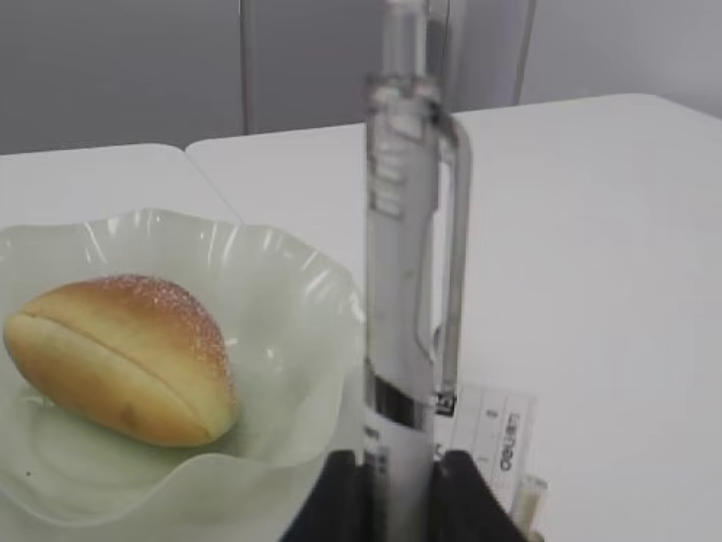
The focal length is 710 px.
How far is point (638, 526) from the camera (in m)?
0.308
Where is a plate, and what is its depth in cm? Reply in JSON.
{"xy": [284, 302], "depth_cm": 37.8}
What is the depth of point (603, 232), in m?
0.562
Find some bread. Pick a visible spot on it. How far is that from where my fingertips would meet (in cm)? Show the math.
Where the fingertips would meet: pixel (394, 471), depth ≈ 12.1 cm
Bread: pixel (123, 350), depth ≈ 29.1 cm
Ahead = object depth − fingertip depth = 29.1 − 12.1 = 17.0 cm
Right of the fingertips ≈ -11.2 cm
Down from the fingertips ≈ -1.4 cm
Straight-line distance = √(ahead² + right² + down²) = √(17.0² + (-11.2)² + (-1.4)²) = 20.4 cm
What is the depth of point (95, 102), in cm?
103.1
